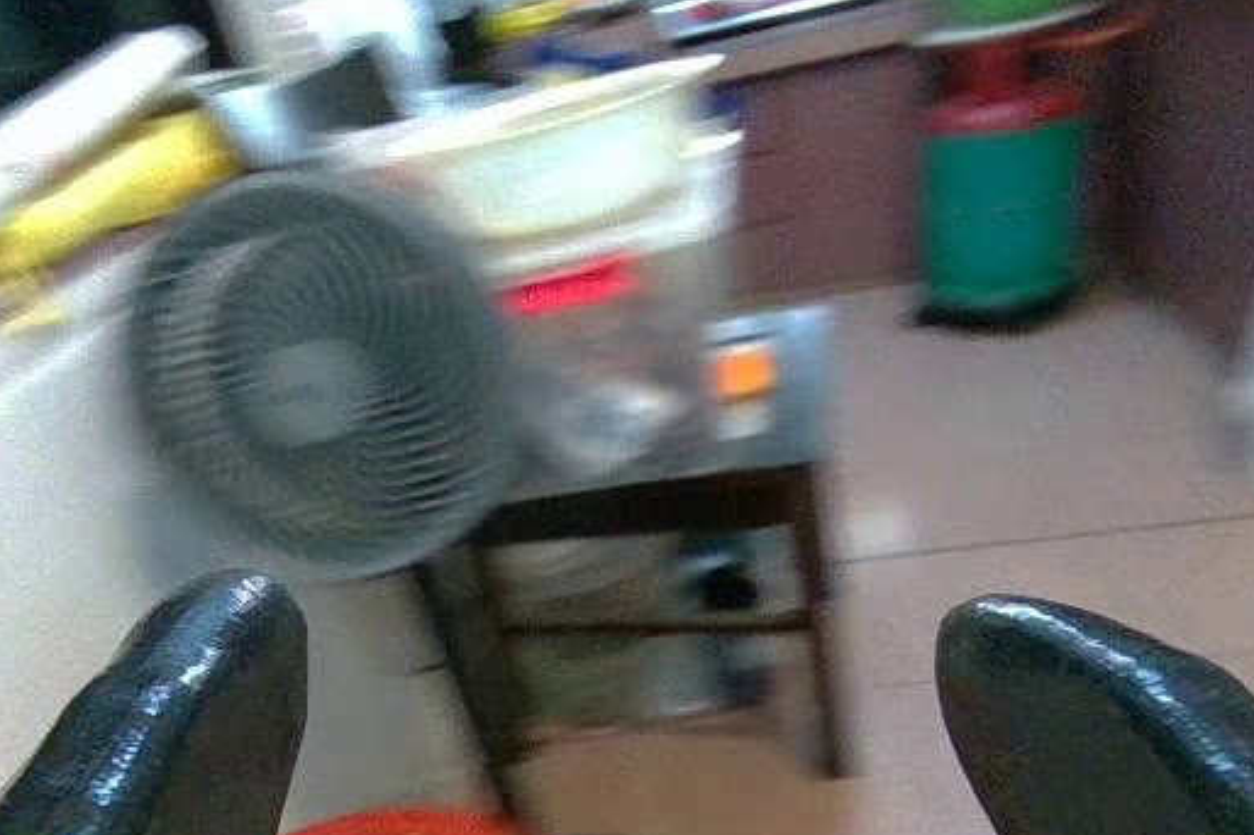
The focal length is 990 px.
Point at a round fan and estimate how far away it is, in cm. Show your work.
Position in the image: (320, 352)
Edges: (169, 234), (499, 498)
Apparent size = sqrt((499 - 169)^2 + (498 - 234)^2) = 423 px
Real size ≈ 23.7 cm
Distance = focal length * real size / apparent size = 990 * 23.7 / 423 = 55.5 cm
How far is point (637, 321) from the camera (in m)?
0.81
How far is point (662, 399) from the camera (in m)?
0.84
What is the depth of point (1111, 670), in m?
0.08
